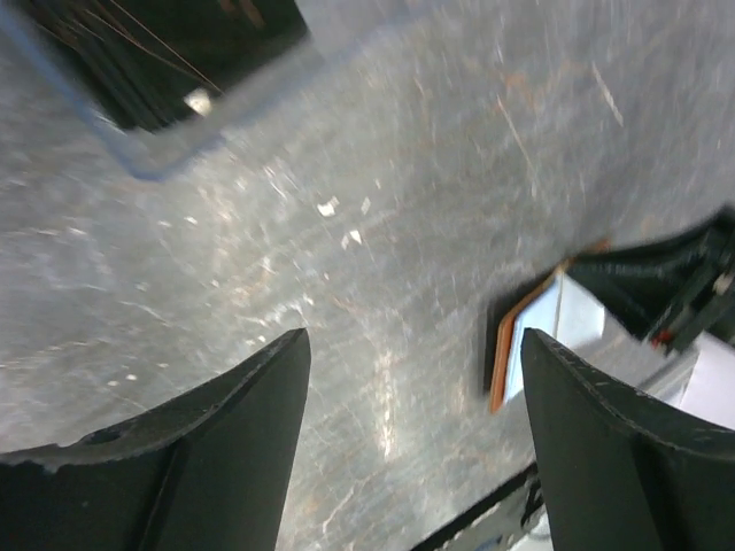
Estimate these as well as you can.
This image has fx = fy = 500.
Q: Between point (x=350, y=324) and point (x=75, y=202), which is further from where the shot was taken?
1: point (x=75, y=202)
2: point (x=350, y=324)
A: 2
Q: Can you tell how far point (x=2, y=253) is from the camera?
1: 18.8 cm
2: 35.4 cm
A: 1
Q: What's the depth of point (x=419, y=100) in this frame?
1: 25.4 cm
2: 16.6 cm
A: 1
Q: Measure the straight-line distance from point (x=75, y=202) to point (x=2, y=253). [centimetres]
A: 2.9 cm
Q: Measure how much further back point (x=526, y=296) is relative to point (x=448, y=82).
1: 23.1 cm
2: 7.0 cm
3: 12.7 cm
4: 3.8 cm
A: 3
